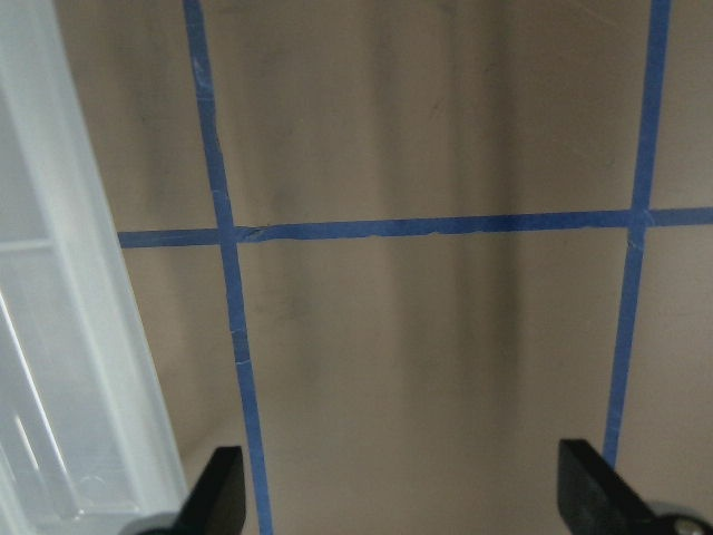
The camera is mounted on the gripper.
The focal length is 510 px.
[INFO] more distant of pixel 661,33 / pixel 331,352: Pixel 331,352.
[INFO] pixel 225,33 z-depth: 269 millimetres.
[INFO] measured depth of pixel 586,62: 268 millimetres.
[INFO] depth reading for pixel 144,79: 278 millimetres.
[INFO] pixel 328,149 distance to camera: 287 millimetres.
